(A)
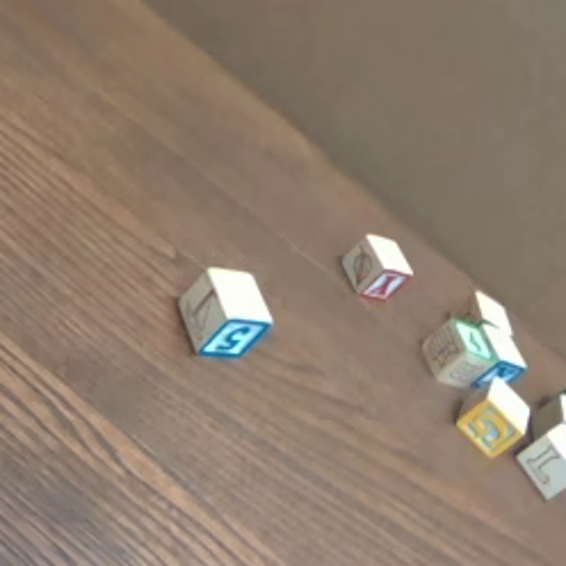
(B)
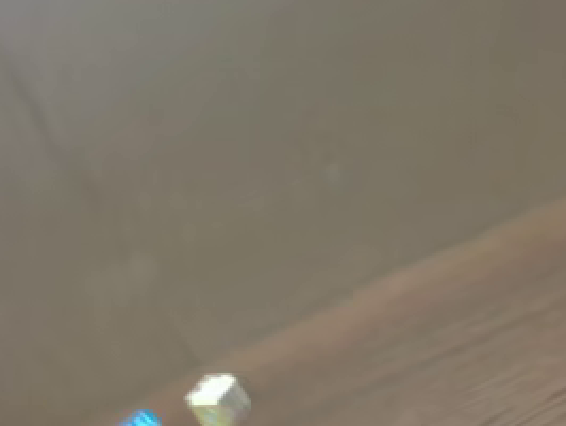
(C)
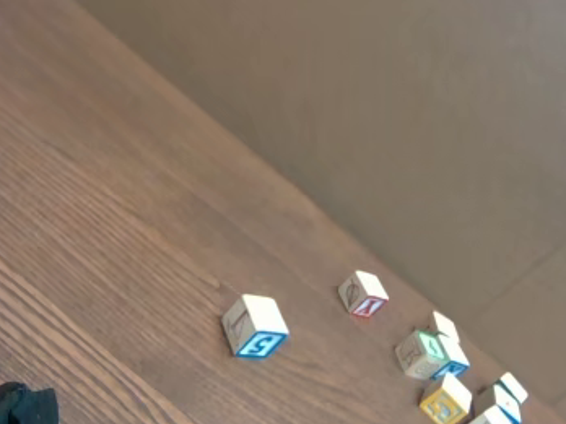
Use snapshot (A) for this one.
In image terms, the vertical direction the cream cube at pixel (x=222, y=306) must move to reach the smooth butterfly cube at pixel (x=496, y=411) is down.
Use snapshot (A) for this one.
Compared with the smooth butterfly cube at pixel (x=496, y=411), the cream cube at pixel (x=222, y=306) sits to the left in the photo.
